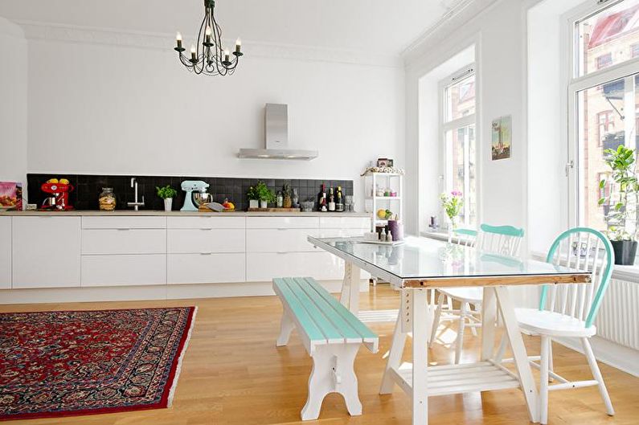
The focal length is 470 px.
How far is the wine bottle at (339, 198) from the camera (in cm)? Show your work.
Edge pixels: (338, 185), (339, 211)
True size ≈ 30.3 cm
Size in pixels = √((339 − 338)² + (211 − 185)²) = 26 px
Depth = focal length × true size ÷ size in pixels = 470 × 30.3 ÷ 26 = 547.7 cm
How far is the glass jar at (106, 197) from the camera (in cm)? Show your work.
Edge pixels: (107, 187), (107, 210)
True size ≈ 24.2 cm
Size in pixels = 210 − 187 = 23 px
Depth = focal length × true size ÷ size in pixels = 470 × 24.2 ÷ 23 = 494.5 cm
